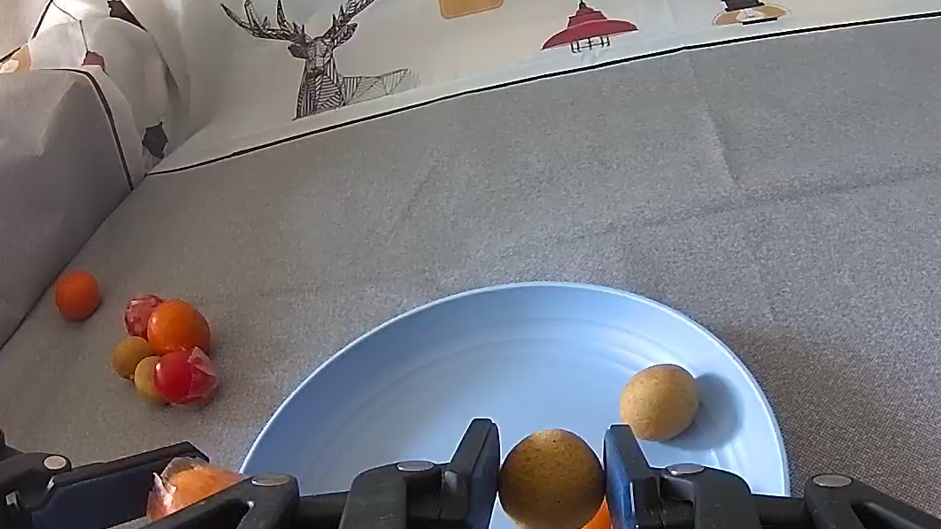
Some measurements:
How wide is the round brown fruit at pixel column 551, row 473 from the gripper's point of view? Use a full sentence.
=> Width-wise, the round brown fruit at pixel column 551, row 473 comes in at 2 cm.
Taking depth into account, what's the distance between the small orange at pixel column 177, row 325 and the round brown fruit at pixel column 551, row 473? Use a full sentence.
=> The straight-line distance between the small orange at pixel column 177, row 325 and the round brown fruit at pixel column 551, row 473 is 28 cm.
